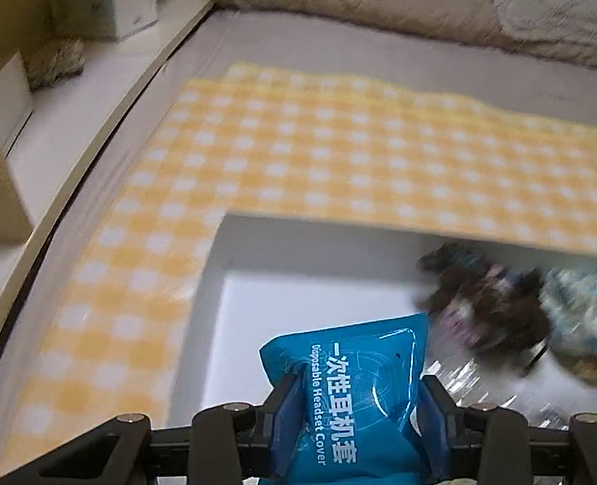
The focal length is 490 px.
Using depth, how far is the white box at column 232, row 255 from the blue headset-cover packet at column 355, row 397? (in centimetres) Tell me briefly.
20.7 cm or so.
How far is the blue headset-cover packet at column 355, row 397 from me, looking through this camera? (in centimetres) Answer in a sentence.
The camera is 14.2 cm from the blue headset-cover packet at column 355, row 397.
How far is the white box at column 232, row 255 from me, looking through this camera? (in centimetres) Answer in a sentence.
The white box at column 232, row 255 sits about 33.6 cm away.
